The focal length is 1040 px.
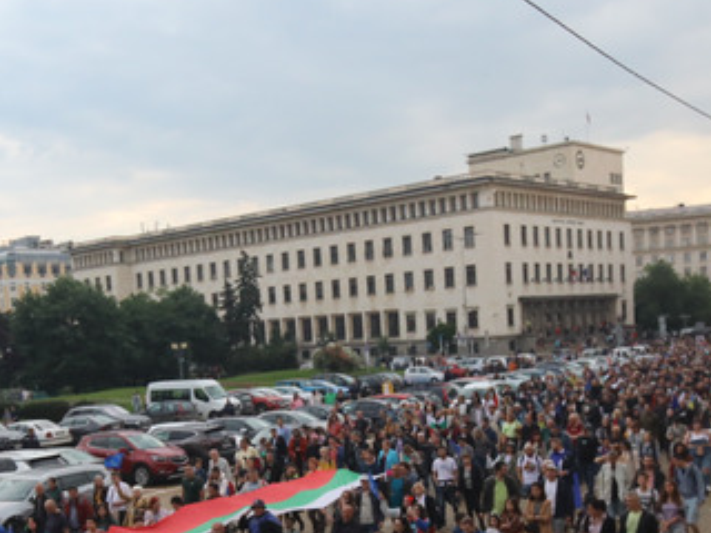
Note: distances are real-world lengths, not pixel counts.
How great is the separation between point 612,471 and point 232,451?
48.7 ft

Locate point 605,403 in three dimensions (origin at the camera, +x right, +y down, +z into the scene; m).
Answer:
(6.75, 3.84, 29.35)

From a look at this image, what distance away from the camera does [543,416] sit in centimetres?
2968

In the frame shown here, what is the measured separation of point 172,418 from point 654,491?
2981 cm

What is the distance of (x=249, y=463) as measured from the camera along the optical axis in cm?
2013

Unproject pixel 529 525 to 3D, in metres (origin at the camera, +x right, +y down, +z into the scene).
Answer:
(2.38, 3.59, 14.40)

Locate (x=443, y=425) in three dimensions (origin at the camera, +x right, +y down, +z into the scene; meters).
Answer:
(2.07, 3.87, 25.19)

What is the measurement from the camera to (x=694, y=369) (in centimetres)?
3839

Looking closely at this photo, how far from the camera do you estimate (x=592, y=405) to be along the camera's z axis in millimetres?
28792

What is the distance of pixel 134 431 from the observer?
3340 centimetres

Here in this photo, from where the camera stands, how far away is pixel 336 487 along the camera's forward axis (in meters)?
16.4

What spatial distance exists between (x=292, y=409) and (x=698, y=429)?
19.7m

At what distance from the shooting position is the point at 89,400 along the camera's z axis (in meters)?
56.0

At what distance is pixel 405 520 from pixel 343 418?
17.4 meters

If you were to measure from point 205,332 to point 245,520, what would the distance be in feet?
204

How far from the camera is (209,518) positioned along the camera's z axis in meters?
14.1

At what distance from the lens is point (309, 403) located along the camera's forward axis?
1779 inches
